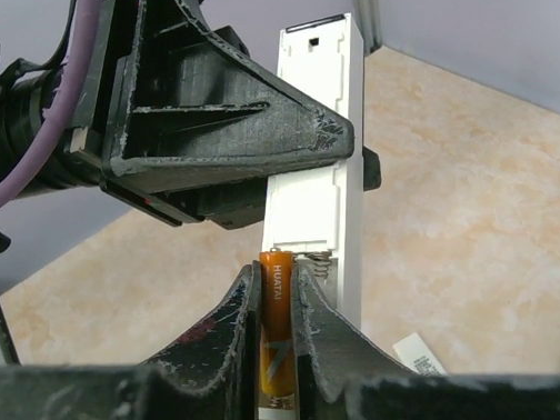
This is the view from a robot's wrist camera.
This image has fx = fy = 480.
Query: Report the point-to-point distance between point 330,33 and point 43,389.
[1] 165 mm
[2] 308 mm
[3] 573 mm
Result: [1] 165 mm
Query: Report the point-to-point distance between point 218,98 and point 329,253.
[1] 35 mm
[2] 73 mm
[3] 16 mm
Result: [2] 73 mm
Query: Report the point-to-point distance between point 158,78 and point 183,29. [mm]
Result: 21 mm
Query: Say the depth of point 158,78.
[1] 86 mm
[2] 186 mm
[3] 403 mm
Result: [2] 186 mm
